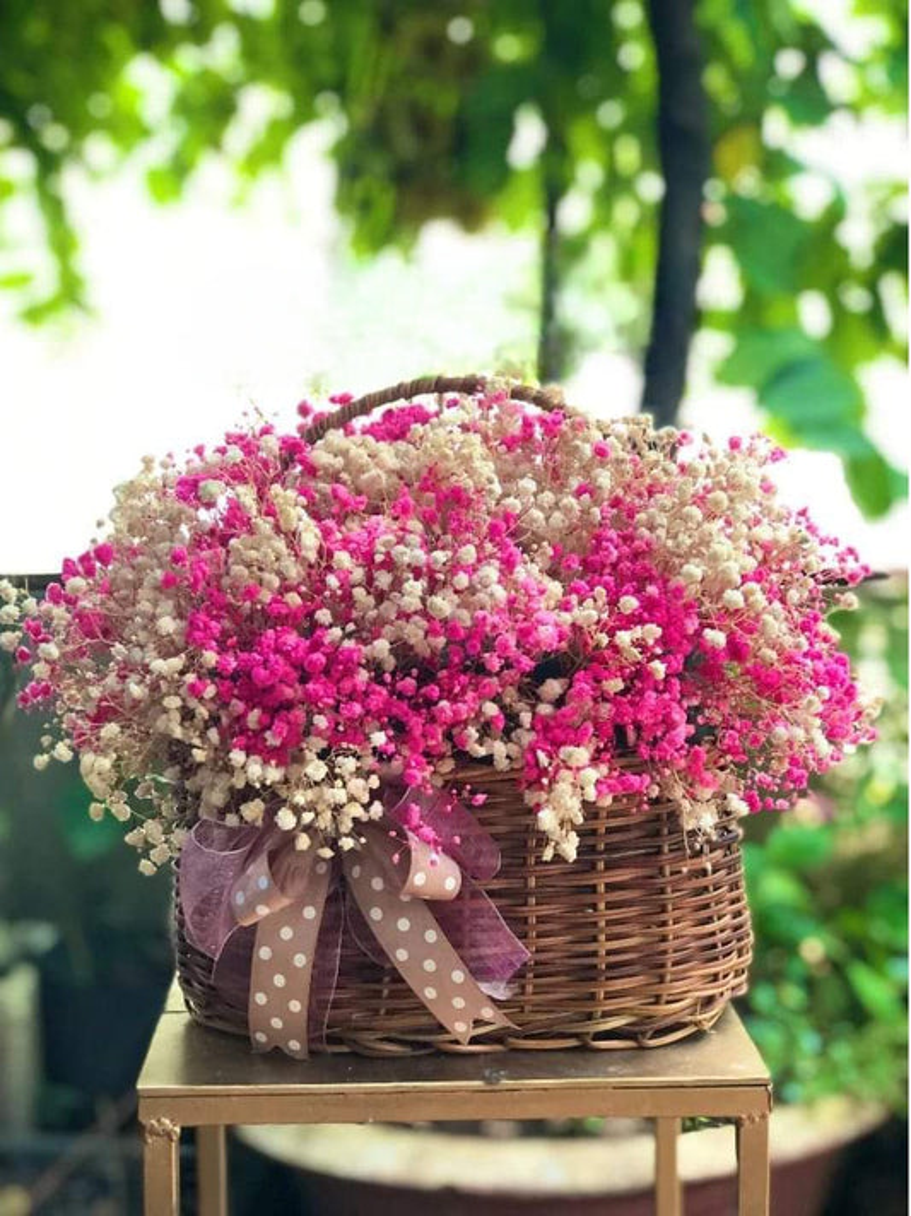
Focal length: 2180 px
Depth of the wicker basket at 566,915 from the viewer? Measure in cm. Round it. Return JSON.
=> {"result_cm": 112}
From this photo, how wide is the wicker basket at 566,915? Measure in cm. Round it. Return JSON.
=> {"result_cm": 30}
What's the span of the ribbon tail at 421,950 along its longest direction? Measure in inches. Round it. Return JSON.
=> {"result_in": 4}
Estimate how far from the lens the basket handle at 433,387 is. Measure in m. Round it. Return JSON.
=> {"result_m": 1.20}
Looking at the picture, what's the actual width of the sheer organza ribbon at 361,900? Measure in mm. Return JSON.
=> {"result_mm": 163}
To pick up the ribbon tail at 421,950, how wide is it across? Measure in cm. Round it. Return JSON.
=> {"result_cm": 3}
